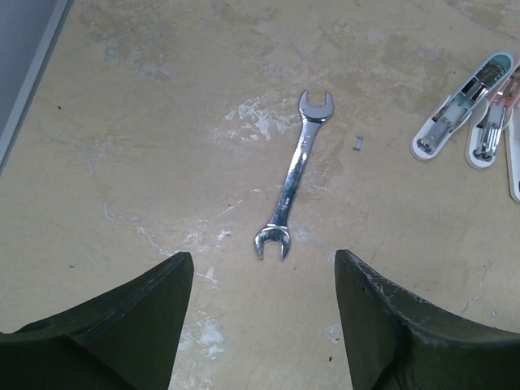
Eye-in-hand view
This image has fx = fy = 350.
fingertip-to-wrench lateral offset (inches): right 1.5
forward distance from the gripper tips along the gripper's axis to the wrench (inches): 8.3
